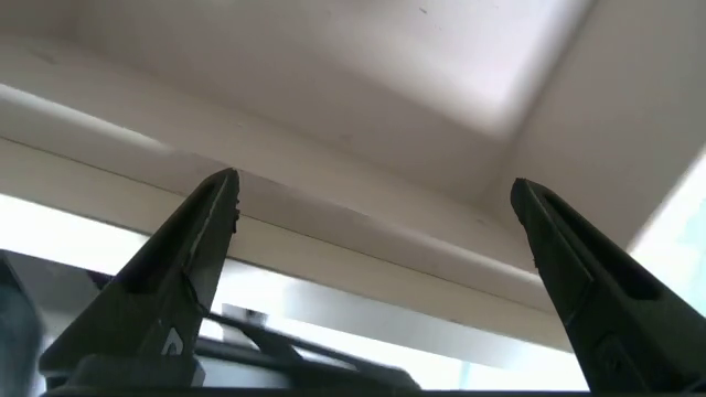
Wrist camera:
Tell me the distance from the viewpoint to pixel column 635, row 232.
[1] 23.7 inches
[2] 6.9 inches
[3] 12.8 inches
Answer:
[2]
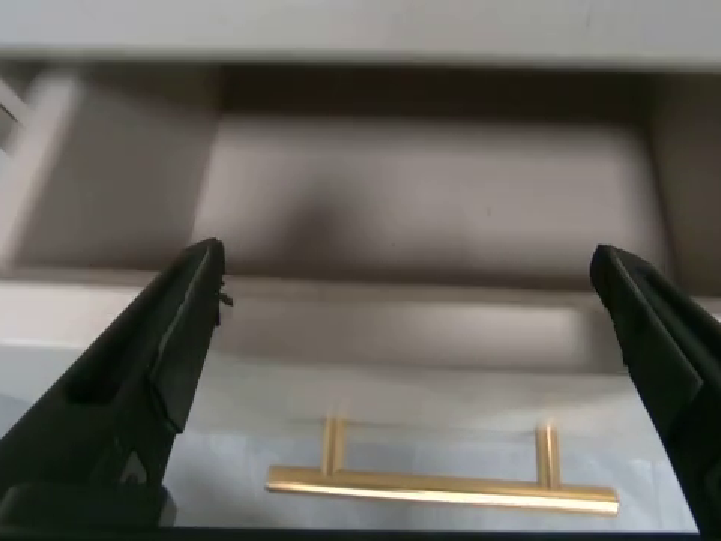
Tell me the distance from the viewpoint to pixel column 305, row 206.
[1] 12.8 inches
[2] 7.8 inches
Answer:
[1]
